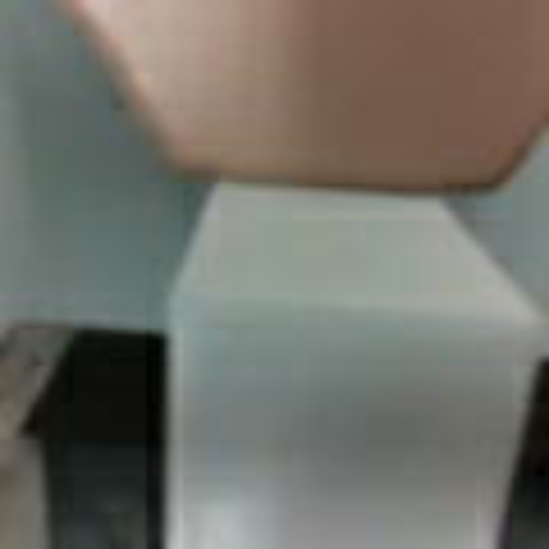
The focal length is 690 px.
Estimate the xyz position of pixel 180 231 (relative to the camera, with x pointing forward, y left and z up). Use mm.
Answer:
(171, 29, 16)

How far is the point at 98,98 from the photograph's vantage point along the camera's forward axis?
16.2cm

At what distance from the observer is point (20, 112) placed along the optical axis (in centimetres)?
16.2

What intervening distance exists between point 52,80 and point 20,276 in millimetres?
48

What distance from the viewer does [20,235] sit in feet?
0.560

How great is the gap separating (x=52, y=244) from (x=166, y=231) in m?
0.029

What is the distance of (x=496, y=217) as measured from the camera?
0.169 meters

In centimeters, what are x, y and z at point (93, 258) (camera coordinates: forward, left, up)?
(17.5, 5.1, 1.0)

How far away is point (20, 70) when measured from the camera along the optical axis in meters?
0.159

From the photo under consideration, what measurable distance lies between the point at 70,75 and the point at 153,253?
45 millimetres

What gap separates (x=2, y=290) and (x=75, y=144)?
0.134 feet

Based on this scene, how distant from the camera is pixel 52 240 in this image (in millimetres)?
173

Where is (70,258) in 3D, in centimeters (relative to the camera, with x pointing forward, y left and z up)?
(17.5, 5.7, 1.0)

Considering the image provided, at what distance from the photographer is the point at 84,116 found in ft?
0.536

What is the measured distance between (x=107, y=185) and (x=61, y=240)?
0.062 ft

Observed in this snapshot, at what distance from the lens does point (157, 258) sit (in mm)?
174

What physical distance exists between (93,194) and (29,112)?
0.075ft

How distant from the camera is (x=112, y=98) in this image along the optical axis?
0.162m
